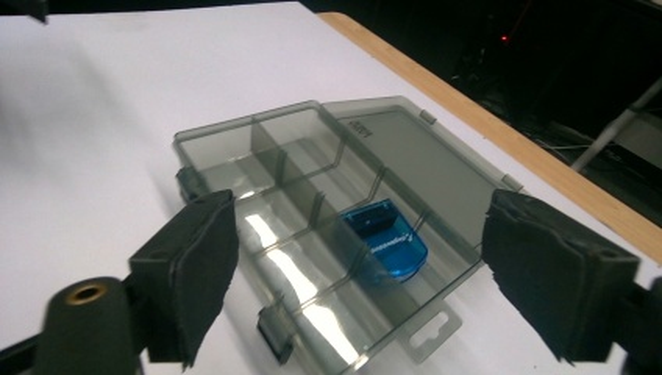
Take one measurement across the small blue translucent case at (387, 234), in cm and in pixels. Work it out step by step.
True size ~ 6.0 cm
Edges: (364, 206), (417, 270)
Apparent size = sqrt((417 - 364)**2 + (270 - 206)**2) = 83 px
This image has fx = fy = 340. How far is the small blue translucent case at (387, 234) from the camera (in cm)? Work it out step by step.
Distance from the camera = focal length * true size / apparent size = 340 * 6.0 / 83 = 24.6 cm
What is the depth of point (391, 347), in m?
0.214
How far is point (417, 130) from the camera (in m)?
0.379
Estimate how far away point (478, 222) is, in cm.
30.3
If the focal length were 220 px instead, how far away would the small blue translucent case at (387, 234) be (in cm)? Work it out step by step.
Distance from the camera = focal length * true size / apparent size = 220 * 6.0 / 83 = 15.9 cm
